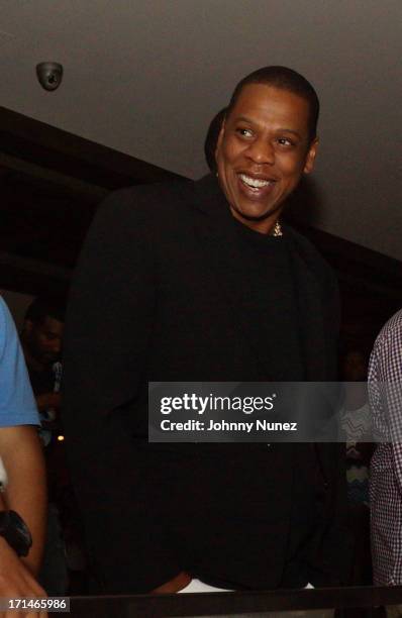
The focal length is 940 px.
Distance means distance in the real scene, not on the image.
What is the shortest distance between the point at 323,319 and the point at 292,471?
1.02 ft

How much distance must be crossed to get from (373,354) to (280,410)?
418 mm

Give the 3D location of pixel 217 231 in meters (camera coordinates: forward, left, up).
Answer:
(1.57, -0.03, 0.13)

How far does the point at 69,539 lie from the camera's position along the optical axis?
12.1ft

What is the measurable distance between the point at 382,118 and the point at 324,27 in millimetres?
1016

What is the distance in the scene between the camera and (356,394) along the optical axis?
353 centimetres

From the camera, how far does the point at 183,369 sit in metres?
1.44

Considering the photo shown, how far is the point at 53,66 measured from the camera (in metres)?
4.14

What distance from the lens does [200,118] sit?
474cm

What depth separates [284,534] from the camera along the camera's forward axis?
1.41m

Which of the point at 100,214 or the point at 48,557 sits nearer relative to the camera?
the point at 100,214

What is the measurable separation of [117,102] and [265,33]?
0.98 m

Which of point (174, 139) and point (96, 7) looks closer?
point (96, 7)

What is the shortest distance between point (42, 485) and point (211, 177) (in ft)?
2.18

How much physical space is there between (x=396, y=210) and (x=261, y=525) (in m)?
5.01

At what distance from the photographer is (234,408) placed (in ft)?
4.80

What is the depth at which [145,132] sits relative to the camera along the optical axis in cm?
495

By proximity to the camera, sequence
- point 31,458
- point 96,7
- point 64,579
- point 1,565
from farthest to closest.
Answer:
point 96,7, point 64,579, point 31,458, point 1,565

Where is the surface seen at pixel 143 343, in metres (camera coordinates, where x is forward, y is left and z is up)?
(1.42, 0.09, -0.05)

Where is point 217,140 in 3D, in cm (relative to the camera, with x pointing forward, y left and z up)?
(195, -3, 35)

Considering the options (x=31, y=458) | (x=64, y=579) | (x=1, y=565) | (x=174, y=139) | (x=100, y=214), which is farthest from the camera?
(x=174, y=139)

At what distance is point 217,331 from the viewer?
1.47 m
